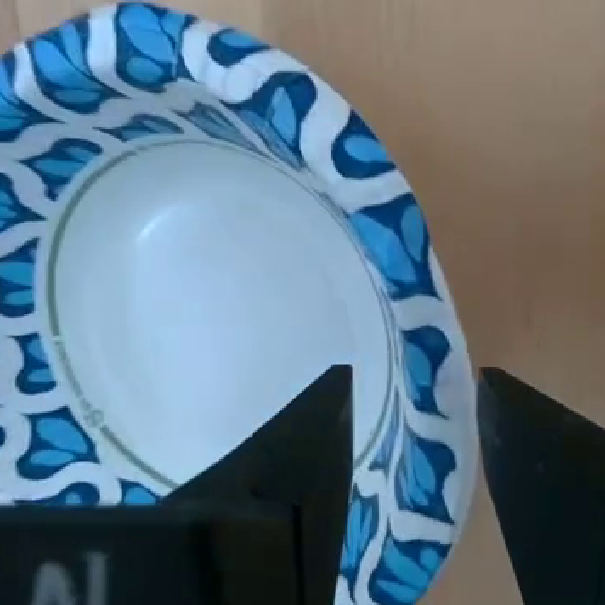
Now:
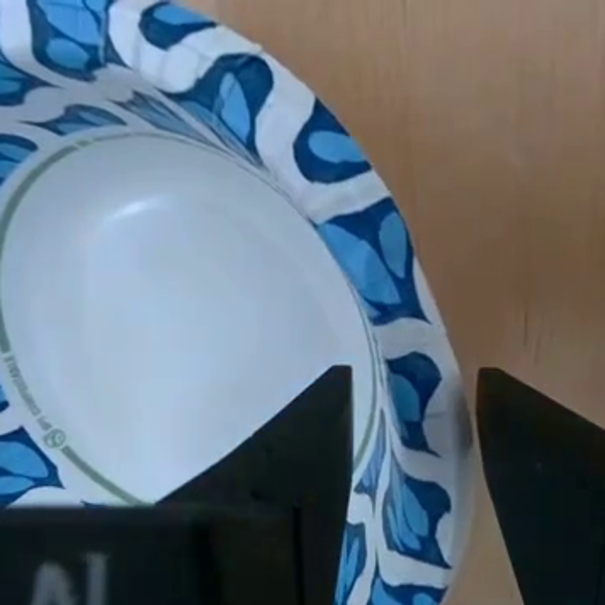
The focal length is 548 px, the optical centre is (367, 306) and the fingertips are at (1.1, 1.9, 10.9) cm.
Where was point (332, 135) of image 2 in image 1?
[364, 139]
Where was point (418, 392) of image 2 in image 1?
[430, 361]
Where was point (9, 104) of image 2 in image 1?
[86, 112]
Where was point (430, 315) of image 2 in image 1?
[442, 293]
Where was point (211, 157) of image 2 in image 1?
[251, 162]
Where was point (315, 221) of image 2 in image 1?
[347, 211]
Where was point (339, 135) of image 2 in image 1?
[369, 140]
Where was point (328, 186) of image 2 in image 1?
[360, 181]
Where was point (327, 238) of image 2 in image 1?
[356, 226]
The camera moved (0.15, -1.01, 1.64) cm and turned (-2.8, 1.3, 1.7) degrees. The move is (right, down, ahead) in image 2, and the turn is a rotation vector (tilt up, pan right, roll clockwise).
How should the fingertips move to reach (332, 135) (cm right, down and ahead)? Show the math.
Match in image 1: (364, 139)
Lens distortion: small
Corrected for the turn = (364, 139) rotated by (2.8, -1.3, -1.7) degrees = (346, 110)
Parallax in y = 110 - 135 = -25 px
Pixels from centre = 110 - 306 = -196 px
Depth = (focal length * move down - pixels from centre * move ahead) / parallax = (548 * (-1.01) - (-196) * 1.64) / (-25) = (-553.48 - (-321.44)) / (-25) = -232.04 / (-25) = 9.3 cm
Right of the camera = (x - centre x) * depth / focal length = (332 - 367) * 9.3 / 548 = -0.6 cm
Down from the camera = (y - centre y) * depth / focal length = (135 - 306) * 9.3 / 548 = -2.9 cm
Offset = (right, down, depth) - fingertips = (-0.6, -2.9, 9.3) - (1.1, 1.9, 10.9) = (-1.7, -4.8, -1.6) cm
Is that point where the fingertips would close? no
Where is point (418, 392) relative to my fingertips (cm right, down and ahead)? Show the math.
Match in image 1: (430, 361)
Lens distortion: small
Corrected for the turn = (430, 361) rotated by (2.8, -1.3, -1.7) degrees = (418, 332)
Parallax in y = 332 - 392 = -60 px
Pixels from centre = 332 - 306 = 26 px
Depth = (focal length * move down - pixels from centre * move ahead) / parallax = (548 * (-1.01) - 26 * 1.64) / (-60) = (-553.48 - 42.64) / (-60) = -596.12 / (-60) = 9.9 cm
Right of the camera = (x - centre x) * depth / focal length = (418 - 367) * 9.9 / 548 = 0.9 cm
Down from the camera = (y - centre y) * depth / focal length = (392 - 306) * 9.9 / 548 = 1.6 cm
Offset = (right, down, depth) - fingertips = (0.9, 1.6, 9.9) - (1.1, 1.9, 10.9) = (-0.2, -0.3, -1.0) cm
Is that point where the fingertips would close? yes
